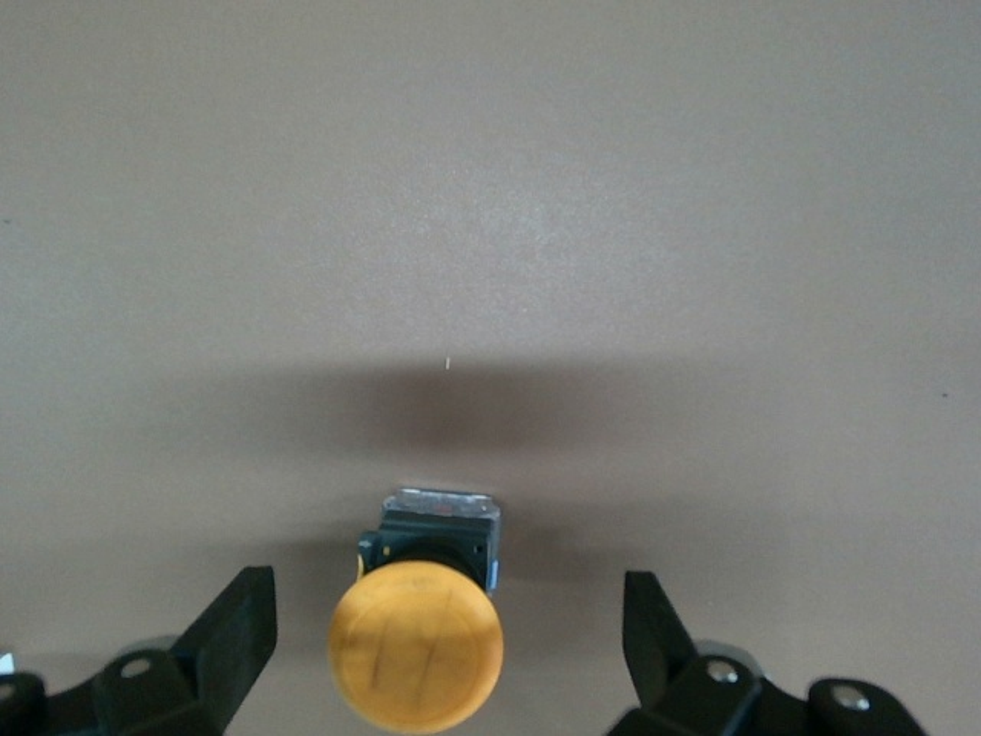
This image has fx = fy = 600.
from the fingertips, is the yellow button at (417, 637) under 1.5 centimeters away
No

